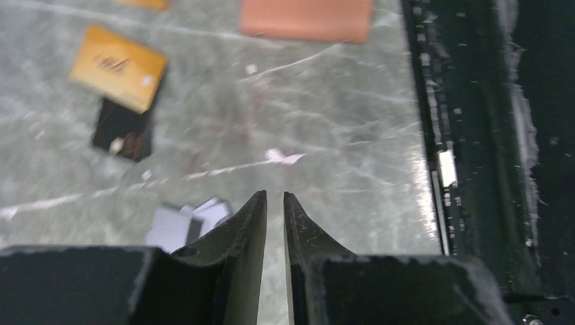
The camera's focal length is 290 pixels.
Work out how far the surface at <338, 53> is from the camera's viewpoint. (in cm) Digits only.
25.1
